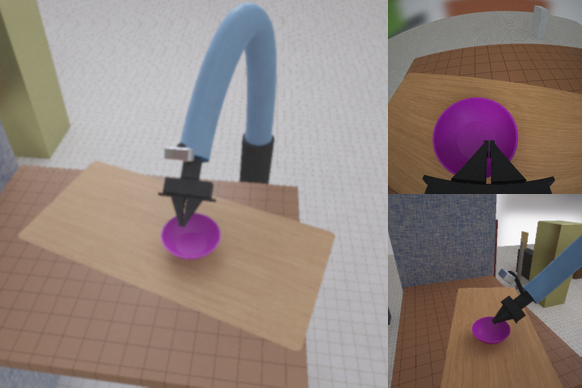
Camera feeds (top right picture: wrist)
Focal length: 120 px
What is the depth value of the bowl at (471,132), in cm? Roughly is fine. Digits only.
19
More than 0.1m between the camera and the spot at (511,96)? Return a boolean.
True
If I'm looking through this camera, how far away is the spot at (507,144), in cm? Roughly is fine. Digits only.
16
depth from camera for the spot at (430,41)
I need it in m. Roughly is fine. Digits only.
2.28
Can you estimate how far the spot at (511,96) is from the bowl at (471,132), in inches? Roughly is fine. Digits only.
4
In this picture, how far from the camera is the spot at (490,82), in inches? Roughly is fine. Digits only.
10
